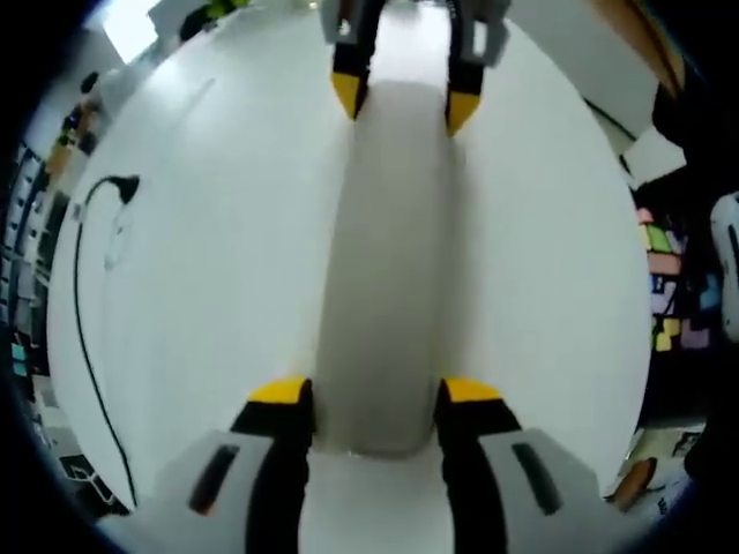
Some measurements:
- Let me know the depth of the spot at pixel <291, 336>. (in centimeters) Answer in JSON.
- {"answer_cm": 12.5}
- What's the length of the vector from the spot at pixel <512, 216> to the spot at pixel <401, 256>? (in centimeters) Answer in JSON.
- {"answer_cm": 9.5}
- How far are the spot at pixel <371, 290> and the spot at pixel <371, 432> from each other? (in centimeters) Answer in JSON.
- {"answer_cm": 6.1}
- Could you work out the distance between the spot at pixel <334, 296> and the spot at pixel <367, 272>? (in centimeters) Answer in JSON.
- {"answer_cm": 1.7}
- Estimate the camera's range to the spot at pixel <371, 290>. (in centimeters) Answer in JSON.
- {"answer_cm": 9.8}
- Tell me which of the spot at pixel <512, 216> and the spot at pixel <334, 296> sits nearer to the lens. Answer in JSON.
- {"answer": "spot at pixel <334, 296>"}
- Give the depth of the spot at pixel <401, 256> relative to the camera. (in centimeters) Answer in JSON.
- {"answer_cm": 10.1}
